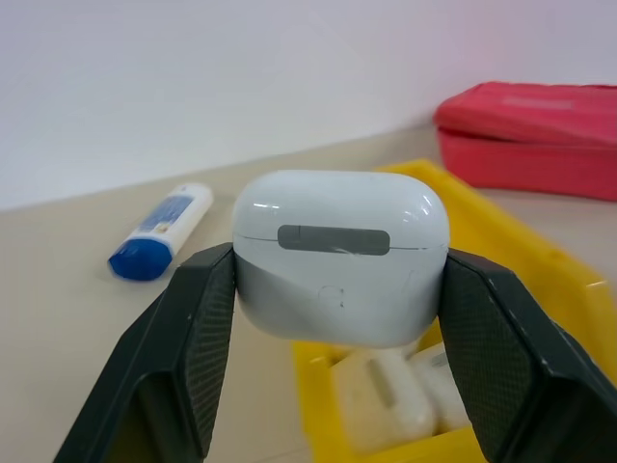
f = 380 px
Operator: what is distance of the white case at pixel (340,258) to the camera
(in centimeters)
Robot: 8.7
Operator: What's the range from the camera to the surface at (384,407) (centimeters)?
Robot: 16.4
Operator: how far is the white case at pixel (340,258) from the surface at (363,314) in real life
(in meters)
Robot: 0.015
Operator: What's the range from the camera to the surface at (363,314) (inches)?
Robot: 3.5
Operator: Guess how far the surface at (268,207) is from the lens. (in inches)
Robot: 3.4
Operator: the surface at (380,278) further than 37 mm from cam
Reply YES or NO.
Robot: YES
